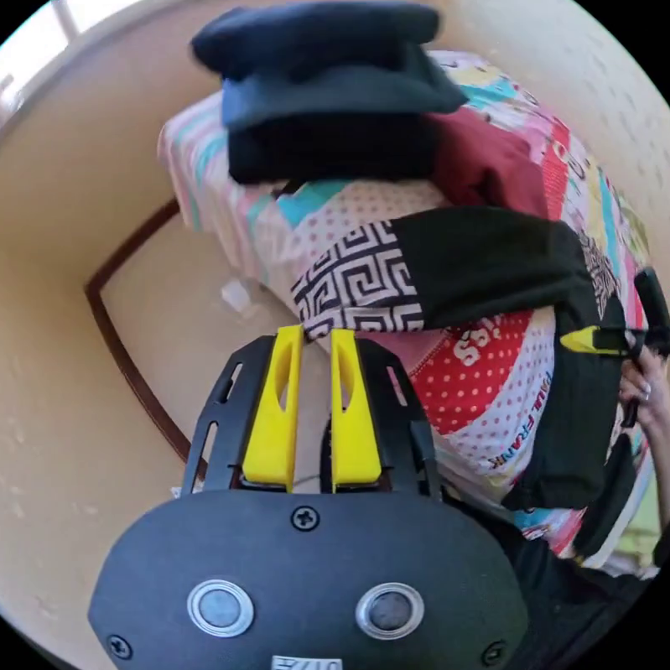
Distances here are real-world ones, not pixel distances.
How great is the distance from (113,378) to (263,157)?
1.045 m

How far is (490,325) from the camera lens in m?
0.303

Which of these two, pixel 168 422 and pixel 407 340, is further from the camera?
pixel 168 422

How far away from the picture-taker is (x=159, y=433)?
0.761 metres

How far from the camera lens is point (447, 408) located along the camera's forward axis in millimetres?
306

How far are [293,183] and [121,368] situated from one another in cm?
105.1

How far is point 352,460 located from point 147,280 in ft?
4.090

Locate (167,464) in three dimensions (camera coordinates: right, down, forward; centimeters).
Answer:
(-65.8, 52.2, 70.8)

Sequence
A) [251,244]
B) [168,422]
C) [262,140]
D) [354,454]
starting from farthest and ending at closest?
[168,422]
[251,244]
[262,140]
[354,454]

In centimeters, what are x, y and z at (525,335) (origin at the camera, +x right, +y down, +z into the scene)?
(30.7, 0.1, 31.2)

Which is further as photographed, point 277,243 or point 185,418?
point 185,418

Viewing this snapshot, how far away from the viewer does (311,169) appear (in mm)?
285

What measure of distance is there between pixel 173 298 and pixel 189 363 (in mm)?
307

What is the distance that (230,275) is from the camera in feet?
3.090

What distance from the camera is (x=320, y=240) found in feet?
0.974

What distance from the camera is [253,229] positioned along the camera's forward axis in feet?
1.073

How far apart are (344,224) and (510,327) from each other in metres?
0.291

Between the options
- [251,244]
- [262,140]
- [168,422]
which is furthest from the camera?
[168,422]

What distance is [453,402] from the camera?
301mm

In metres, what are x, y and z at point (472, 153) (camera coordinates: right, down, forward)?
(0.207, -0.263, 0.252)

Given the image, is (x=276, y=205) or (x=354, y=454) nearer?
(x=354, y=454)

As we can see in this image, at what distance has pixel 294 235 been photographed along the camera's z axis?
0.993 feet

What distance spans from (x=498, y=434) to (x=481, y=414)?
52mm
